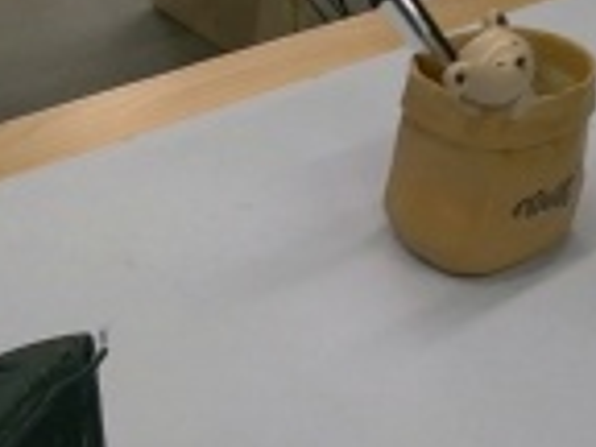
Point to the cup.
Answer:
(490, 163)

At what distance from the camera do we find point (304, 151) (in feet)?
1.53

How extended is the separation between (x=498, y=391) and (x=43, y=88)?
69.68 inches

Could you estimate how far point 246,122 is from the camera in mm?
491

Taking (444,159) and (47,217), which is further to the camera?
(47,217)

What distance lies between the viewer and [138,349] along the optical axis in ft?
1.13

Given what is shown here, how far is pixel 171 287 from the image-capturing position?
0.38 metres

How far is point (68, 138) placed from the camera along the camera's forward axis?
1.718ft

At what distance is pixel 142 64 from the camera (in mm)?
2037

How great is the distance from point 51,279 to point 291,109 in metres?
0.18

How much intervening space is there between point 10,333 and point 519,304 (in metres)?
0.20

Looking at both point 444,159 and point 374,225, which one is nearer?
point 444,159

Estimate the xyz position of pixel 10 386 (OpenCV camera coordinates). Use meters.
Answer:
(-0.027, 0.015, 0.085)

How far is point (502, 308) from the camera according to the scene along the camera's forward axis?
35.6cm

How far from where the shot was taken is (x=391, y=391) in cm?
32.0

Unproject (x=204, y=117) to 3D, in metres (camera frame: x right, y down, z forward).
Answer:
(-0.048, -0.055, 0.495)

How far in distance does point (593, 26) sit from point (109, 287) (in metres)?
0.37
